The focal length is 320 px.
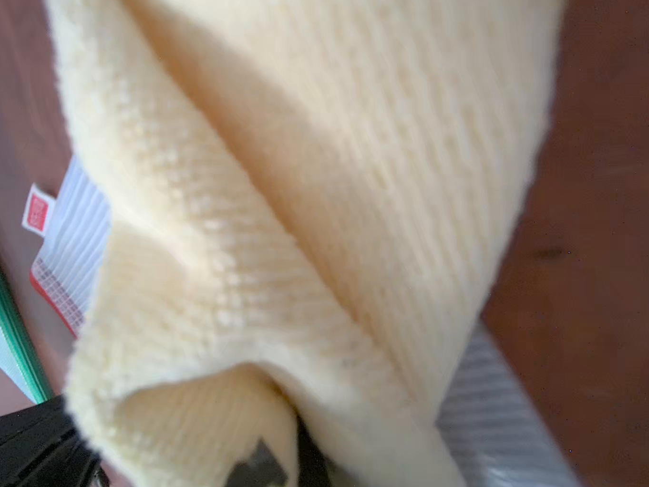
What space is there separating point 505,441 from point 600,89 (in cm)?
6.7

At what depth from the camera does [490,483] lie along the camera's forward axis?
0.269ft

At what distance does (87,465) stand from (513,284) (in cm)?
19.7

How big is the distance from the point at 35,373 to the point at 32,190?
0.163 metres

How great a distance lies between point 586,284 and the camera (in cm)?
5.8

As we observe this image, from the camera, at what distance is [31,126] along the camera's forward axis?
109mm

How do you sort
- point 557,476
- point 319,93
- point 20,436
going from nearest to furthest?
point 319,93 < point 557,476 < point 20,436

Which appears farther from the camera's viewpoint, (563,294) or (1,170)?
(1,170)

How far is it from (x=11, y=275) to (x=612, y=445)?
0.865ft

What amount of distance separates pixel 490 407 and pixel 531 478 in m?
0.018

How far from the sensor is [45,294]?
15.7cm

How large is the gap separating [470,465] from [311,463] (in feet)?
0.132

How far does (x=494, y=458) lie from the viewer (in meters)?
0.079

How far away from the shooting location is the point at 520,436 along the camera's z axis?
0.074 meters

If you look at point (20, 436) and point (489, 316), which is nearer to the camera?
point (489, 316)

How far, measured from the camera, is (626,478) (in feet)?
0.221

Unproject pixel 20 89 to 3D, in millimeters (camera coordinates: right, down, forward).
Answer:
(-109, -52, 103)

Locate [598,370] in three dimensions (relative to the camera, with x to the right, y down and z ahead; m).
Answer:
(0.048, 0.021, 0.062)

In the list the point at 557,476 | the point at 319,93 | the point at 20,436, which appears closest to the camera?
the point at 319,93

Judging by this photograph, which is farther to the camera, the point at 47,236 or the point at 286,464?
the point at 47,236

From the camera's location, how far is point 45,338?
18.5 centimetres

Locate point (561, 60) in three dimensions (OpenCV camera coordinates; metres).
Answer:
(0.034, -0.024, 0.050)

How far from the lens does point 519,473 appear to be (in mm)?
77
